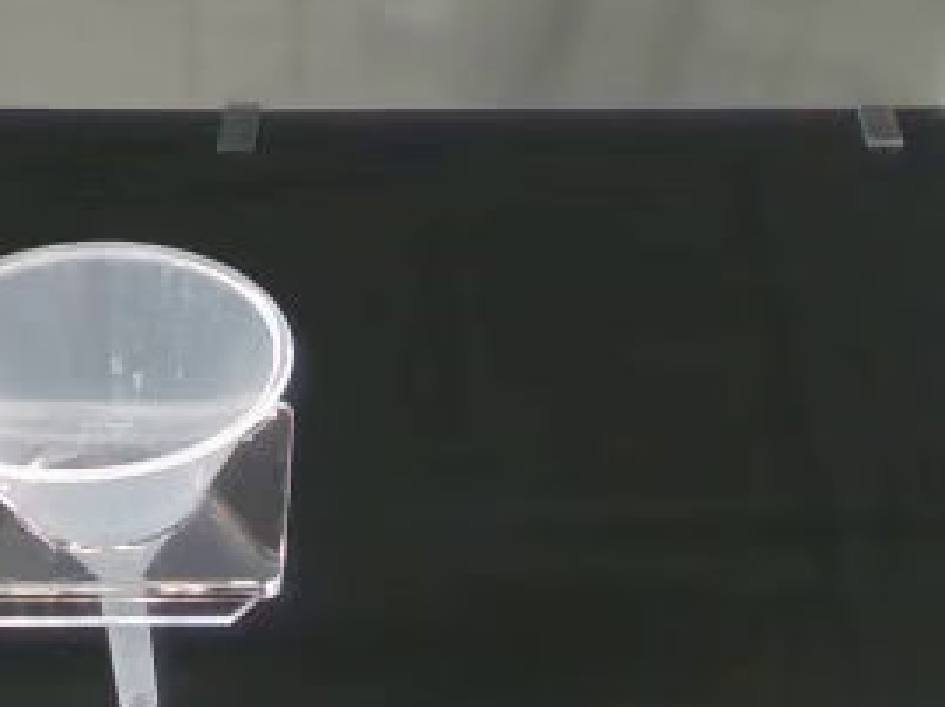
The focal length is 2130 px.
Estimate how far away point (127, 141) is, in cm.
102.3
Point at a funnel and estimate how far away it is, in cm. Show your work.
Position in the image: (96, 407)
Endpoints: (20, 520), (280, 314)
Apparent size = sqrt((280 - 20)**2 + (520 - 314)**2) = 332 px
Actual size ~ 7.6 cm
Distance = focal length * actual size / apparent size = 2130 * 7.6 / 332 = 48.8 cm
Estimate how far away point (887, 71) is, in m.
1.41
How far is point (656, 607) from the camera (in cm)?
76.7
